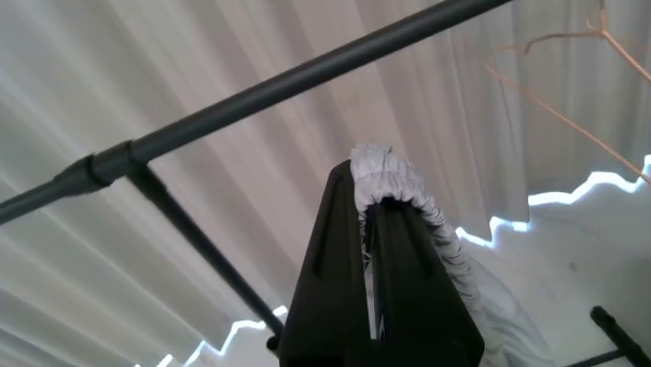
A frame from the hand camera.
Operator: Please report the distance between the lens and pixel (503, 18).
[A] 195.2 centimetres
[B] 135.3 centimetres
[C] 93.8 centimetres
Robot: [C] 93.8 centimetres
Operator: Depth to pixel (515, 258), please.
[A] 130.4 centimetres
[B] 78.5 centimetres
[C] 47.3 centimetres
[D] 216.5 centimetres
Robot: [A] 130.4 centimetres
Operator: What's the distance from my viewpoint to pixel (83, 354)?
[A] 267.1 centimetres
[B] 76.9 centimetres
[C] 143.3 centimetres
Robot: [C] 143.3 centimetres
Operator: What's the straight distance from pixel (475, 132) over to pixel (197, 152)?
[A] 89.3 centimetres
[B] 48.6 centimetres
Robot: [A] 89.3 centimetres
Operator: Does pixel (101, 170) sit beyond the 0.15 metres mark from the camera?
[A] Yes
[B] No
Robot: [A] Yes
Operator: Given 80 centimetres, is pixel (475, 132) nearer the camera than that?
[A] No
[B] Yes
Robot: [A] No
